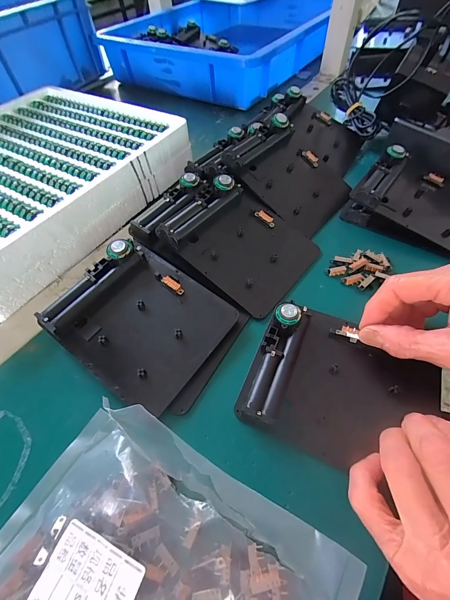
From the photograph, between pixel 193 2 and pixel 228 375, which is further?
pixel 193 2

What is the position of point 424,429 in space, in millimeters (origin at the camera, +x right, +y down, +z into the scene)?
(112, 73, 158)

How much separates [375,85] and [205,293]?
1.885 ft

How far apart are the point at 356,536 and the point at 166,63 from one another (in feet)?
2.299

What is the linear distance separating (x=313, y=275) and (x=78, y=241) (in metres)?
0.243

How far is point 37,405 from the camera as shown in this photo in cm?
21.3

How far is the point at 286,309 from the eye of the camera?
0.748 ft

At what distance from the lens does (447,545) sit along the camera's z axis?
0.128m

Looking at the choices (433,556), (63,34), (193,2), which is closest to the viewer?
(433,556)

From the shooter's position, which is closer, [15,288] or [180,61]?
[15,288]

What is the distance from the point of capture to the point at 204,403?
211 mm

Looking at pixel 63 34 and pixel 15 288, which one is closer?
pixel 15 288

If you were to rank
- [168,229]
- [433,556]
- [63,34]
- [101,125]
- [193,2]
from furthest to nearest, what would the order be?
[193,2]
[63,34]
[101,125]
[168,229]
[433,556]

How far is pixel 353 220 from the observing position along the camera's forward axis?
316 mm

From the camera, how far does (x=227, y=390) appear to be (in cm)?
21.9

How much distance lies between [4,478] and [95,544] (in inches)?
3.76

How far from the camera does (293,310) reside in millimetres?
226

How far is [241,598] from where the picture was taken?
14.5 centimetres

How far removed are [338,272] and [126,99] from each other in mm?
655

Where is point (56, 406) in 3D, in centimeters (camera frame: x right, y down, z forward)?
(-12.7, 8.0, 21.2)

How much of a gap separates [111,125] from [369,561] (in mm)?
496

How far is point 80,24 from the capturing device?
1.771ft

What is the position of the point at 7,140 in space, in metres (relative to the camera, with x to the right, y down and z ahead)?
(-0.285, -0.210, 0.369)
